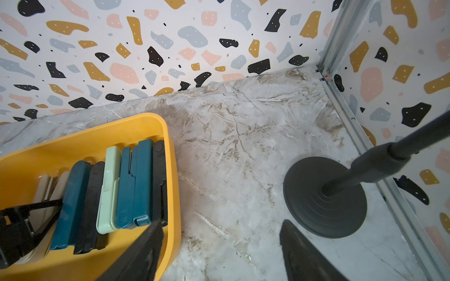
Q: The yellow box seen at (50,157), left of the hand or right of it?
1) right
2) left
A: 2
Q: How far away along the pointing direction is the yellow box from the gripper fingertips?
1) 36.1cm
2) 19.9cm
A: 2
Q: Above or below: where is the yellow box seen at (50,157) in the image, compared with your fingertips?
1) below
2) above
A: 2
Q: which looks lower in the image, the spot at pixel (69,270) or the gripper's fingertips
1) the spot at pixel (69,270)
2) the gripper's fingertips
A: 1
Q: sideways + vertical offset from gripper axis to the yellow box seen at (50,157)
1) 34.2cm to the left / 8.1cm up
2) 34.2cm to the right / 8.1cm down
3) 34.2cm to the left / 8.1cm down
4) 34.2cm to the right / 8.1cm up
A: 3
